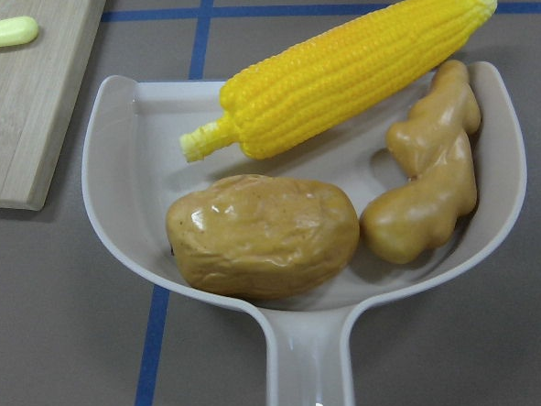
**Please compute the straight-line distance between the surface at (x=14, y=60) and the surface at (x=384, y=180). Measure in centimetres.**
27.1

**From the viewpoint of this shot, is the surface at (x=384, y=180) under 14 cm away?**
no

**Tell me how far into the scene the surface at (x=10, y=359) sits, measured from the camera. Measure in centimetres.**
25.0

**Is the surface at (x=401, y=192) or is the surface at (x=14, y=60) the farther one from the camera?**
surface at (x=14, y=60)

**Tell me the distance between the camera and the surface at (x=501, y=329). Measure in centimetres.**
22.1

